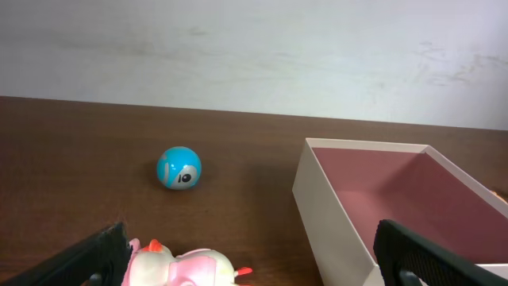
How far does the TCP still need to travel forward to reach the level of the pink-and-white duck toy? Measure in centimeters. 7.4 cm.
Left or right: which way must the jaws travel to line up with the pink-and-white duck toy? Left.
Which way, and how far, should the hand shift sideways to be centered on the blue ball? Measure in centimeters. Left by 9.7 cm.
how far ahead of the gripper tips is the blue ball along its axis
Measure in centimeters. 21.2 cm.
